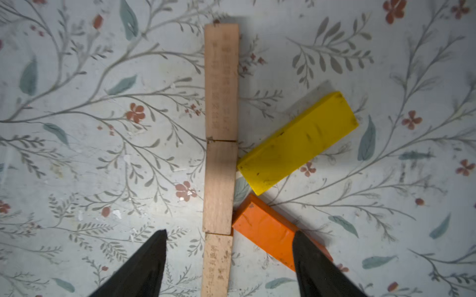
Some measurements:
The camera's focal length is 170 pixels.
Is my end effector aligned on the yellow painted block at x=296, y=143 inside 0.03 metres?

no

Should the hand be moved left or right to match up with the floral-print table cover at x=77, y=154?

left

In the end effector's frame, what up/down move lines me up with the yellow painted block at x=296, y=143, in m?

up by 0.033 metres

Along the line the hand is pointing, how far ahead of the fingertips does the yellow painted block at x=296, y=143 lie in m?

0.052 metres

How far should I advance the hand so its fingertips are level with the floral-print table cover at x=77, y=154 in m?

0.067 metres

